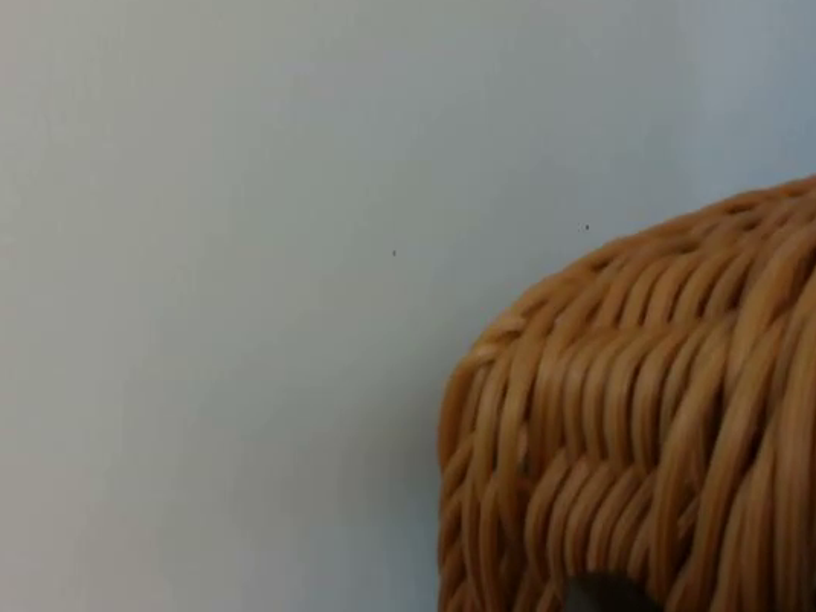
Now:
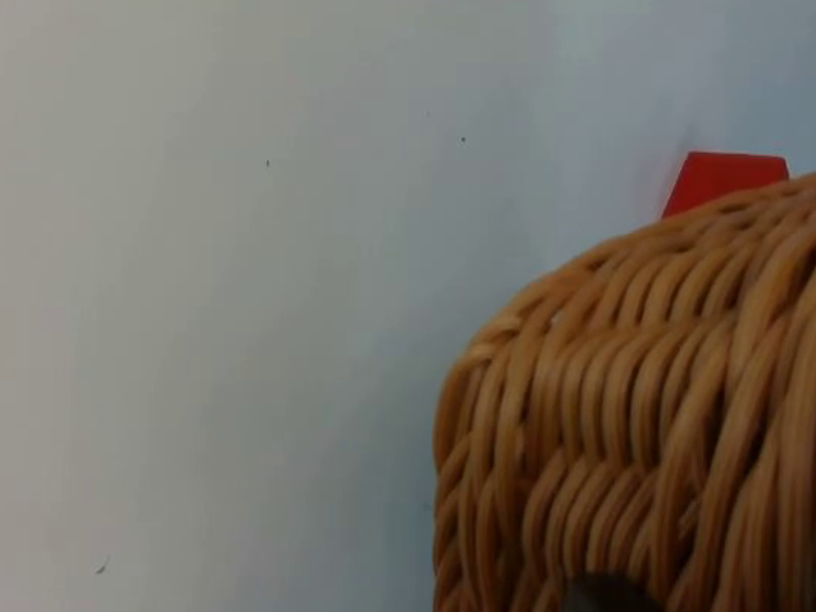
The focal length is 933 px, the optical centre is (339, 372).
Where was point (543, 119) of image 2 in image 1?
[667, 205]
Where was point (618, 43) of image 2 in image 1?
[745, 127]
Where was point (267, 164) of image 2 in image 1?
[391, 251]
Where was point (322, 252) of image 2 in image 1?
[440, 341]
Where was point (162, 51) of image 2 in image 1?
[297, 138]
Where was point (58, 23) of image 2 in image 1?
[199, 111]
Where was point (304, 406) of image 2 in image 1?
[412, 501]
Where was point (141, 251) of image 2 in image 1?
[262, 340]
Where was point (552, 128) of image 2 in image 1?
[676, 214]
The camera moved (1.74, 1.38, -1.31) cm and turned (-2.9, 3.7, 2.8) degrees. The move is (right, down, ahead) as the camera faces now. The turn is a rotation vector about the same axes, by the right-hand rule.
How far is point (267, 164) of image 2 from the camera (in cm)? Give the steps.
In image 1: (391, 251)
Lens distortion: small
Corrected for the turn = (391, 251) rotated by (2.9, -3.7, -2.8) degrees = (324, 202)
Shift in x = 324 - 267 = 57 px
Pixels from centre = 324 - 339 = -15 px
Depth = (focal length × move right - pixels from centre × move ahead) / shift = (933 × 1.74 - (-15) × (-1.31)) / 57 = (1623.42 - 19.65) / 57 = 1603.77 / 57 = 28.1 cm
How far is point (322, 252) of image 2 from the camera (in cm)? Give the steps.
In image 1: (440, 341)
Lens distortion: small
Corrected for the turn = (440, 341) rotated by (2.9, -3.7, -2.8) degrees = (377, 290)
Shift in x = 377 - 322 = 55 px
Pixels from centre = 377 - 339 = 38 px
Depth = (focal length × move right - pixels from centre × move ahead) / shift = (933 × 1.74 - 38 × (-1.31)) / 55 = (1623.42 - (-49.78)) / 55 = 1673.2 / 55 = 30.4 cm
